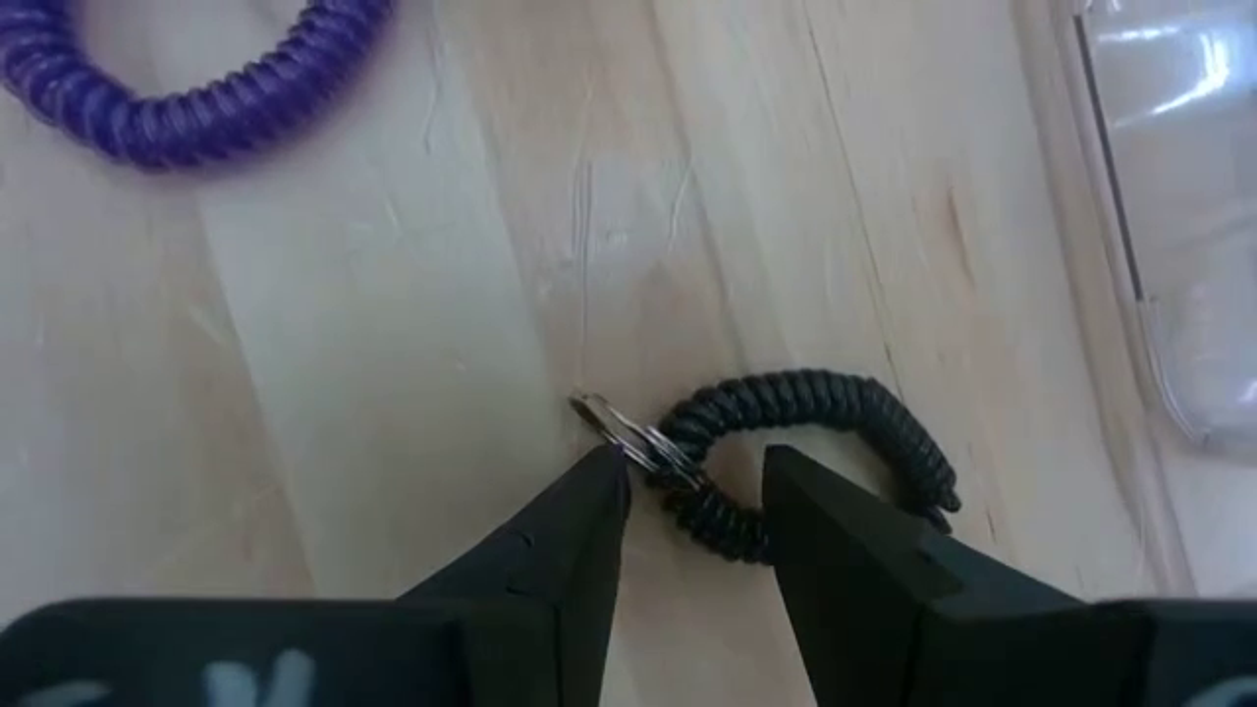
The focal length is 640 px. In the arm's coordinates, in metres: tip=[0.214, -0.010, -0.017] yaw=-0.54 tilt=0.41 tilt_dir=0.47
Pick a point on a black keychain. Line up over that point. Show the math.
Black keychain: at (802, 399)
Where the gripper would land: (693, 467)
Error right in the image: about 0.019 m
Error up in the image: about 0.011 m
Image right, in the arm's axes = (cos(yaw), sin(yaw)) = (cos(-0.54), sin(-0.54)) = (0.858, -0.514)
Image up, in the arm's axes = (-sin(yaw), cos(yaw)) = (0.514, 0.858)
Move = error right * image right + error up * image up = 0.019 * (0.858, -0.514) + 0.011 * (0.514, 0.858) = (0.022, 0.000) m
Goal = tip + move = (0.214, -0.010) + (0.022, 0.000) = (0.236, -0.010) m
Length of the move = sqrt(0.022^2 + 0.000^2) = 0.022 m
Lined up before moving (within 0.02 m)? 0.022 >= 0.02, so no
